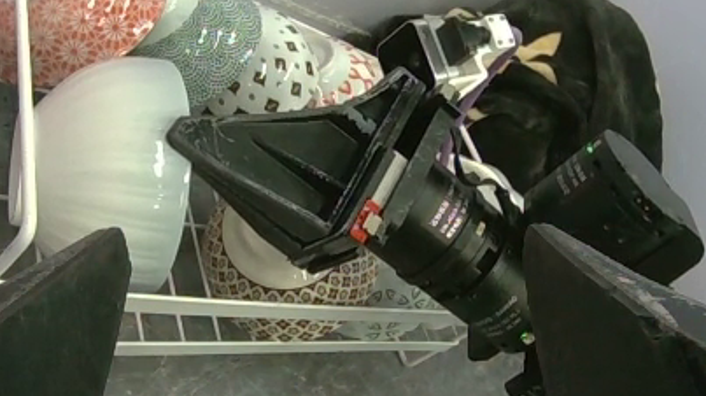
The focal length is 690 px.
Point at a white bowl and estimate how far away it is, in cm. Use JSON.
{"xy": [277, 83], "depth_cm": 46.5}
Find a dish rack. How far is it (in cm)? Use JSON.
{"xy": [204, 330], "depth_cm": 44.8}
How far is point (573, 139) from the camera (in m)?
0.708
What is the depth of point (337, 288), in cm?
39.3
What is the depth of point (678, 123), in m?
0.843
